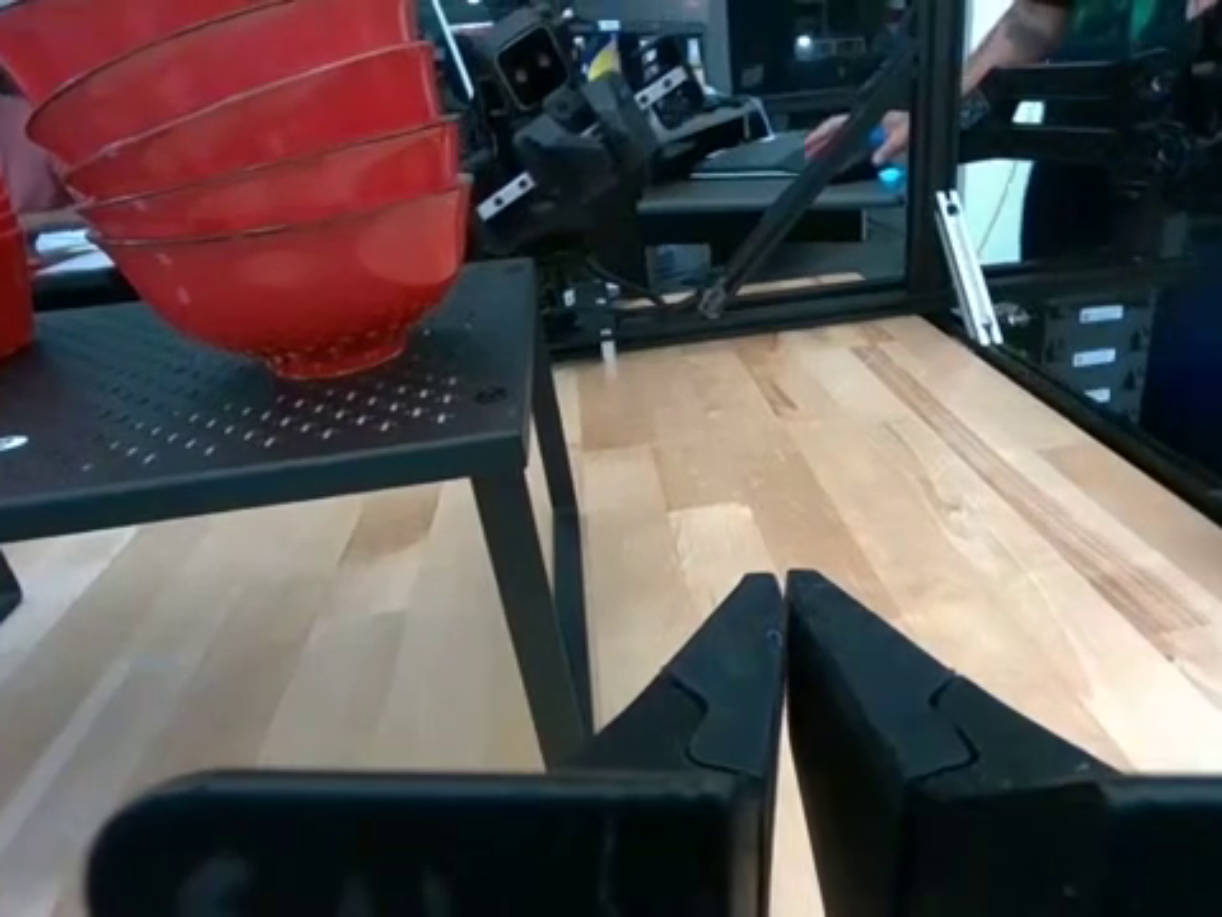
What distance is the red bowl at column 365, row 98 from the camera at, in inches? roughly 9.3in
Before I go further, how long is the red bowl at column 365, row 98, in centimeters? roughly 10.4cm
